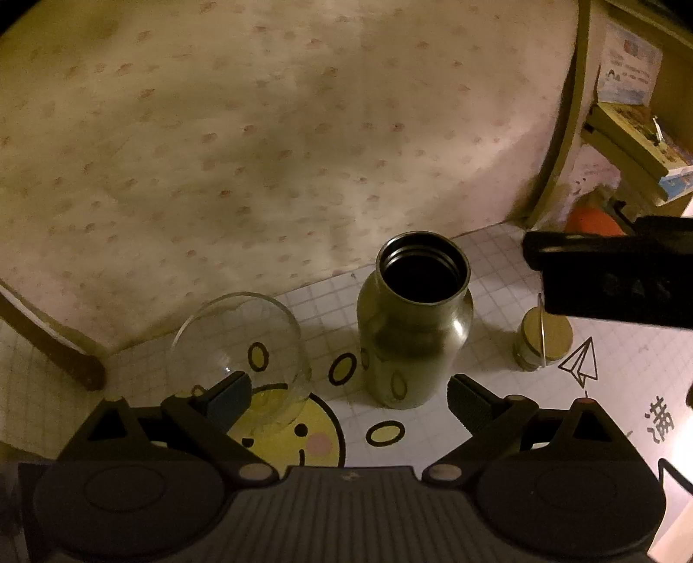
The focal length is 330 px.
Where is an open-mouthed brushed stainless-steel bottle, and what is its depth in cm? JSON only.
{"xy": [414, 321], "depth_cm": 16.3}
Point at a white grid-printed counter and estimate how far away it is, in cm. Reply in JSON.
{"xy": [490, 260], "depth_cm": 35.3}
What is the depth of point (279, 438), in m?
0.264
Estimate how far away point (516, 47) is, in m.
0.180
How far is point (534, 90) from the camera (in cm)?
22.1
